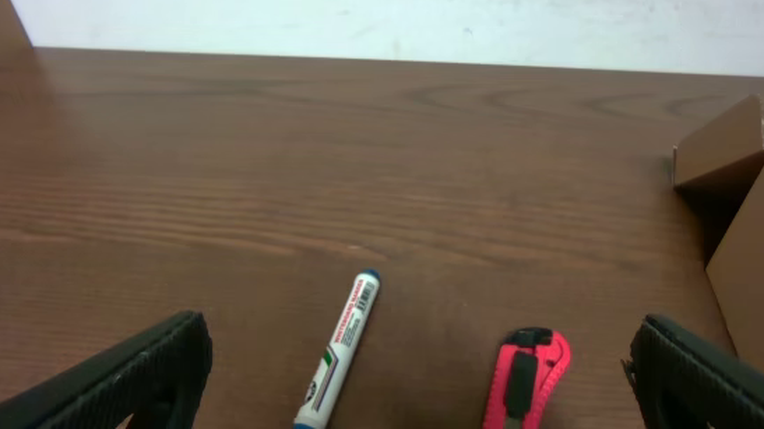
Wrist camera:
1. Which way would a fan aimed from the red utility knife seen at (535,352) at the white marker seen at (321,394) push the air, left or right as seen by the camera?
Left
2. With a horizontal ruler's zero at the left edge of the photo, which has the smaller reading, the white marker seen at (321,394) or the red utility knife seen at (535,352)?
The white marker
